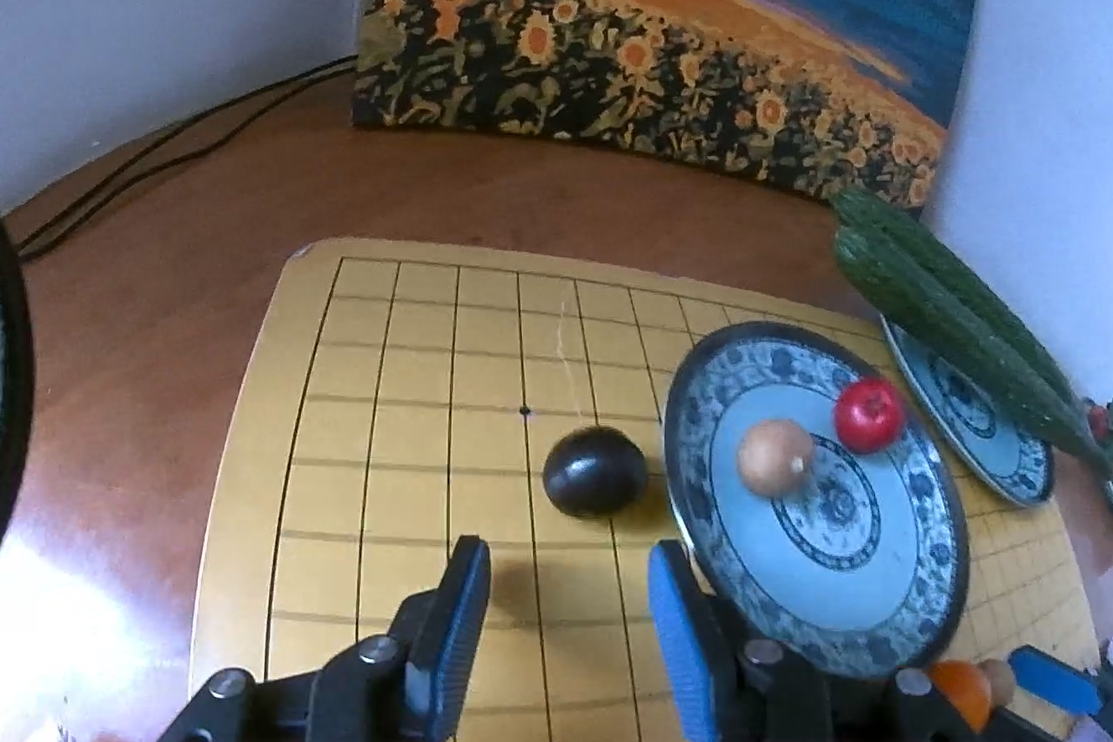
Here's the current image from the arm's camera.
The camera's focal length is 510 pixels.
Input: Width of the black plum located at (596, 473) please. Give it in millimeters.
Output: About 29mm across.
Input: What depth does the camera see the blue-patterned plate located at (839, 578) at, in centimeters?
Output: 15.1cm.
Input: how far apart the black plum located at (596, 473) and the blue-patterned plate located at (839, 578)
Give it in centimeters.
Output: Somewhere around 9.5cm.
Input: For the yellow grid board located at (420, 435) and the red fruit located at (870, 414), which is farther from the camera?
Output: It's the red fruit.
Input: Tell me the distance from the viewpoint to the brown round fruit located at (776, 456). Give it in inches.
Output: The depth is 5.9in.
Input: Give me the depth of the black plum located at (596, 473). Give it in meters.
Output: The depth is 0.136m.
